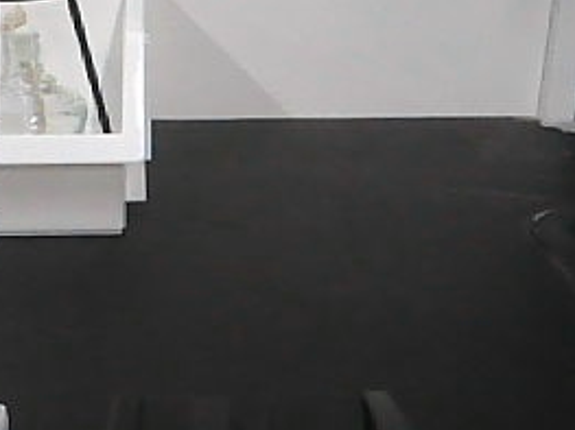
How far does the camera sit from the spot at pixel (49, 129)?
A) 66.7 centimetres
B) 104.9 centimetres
A
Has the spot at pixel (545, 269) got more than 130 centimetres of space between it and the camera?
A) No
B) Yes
A
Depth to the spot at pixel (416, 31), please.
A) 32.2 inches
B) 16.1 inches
A
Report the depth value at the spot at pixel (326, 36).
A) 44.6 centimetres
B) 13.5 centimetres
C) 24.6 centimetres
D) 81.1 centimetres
D
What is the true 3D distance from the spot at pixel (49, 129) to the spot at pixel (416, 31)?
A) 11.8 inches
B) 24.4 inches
A
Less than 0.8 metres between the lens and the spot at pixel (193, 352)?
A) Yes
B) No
A
